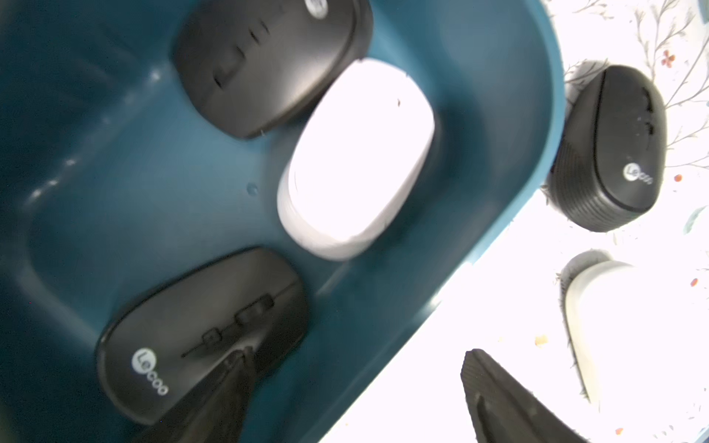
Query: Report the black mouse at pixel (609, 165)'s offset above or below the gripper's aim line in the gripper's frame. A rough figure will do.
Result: 53 millimeters up
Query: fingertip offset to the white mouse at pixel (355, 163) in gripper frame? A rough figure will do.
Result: 1 millimeter right, then 60 millimeters up, then 47 millimeters forward
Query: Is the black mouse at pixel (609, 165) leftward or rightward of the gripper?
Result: Right
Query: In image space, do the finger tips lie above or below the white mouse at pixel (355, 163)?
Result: Below
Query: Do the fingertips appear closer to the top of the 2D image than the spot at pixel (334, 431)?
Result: Yes
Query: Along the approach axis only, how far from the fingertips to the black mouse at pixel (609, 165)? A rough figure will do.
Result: 71 millimeters
